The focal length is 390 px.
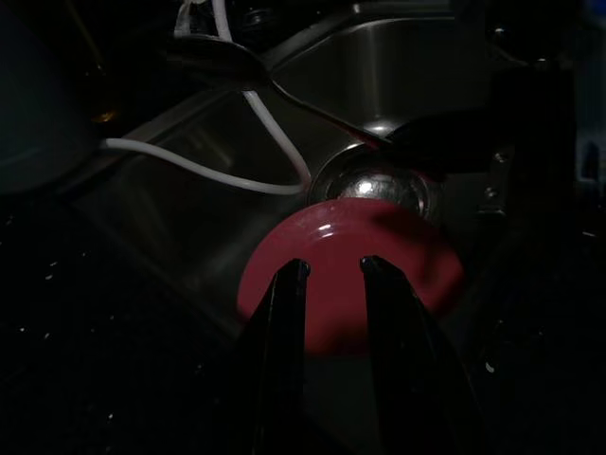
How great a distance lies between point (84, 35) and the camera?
0.391 meters

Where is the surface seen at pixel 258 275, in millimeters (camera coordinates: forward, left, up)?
(403, 48, -55)

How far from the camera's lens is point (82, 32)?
390mm

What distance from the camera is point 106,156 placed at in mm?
397

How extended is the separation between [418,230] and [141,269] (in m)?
0.281

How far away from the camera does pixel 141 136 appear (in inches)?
16.66

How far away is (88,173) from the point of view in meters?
0.382

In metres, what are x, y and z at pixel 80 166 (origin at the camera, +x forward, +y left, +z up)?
(0.372, 0.218, 0.055)

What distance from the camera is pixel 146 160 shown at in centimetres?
41.9

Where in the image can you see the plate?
(350,275)

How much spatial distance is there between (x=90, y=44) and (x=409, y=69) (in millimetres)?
430

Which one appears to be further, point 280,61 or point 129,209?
point 280,61

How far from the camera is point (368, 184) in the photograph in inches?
20.15

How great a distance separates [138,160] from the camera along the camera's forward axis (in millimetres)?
415

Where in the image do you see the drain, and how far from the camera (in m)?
(383,188), 0.508 m

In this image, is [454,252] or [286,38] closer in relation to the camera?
[454,252]

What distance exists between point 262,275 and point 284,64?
11.89 inches

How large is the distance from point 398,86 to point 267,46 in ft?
0.703
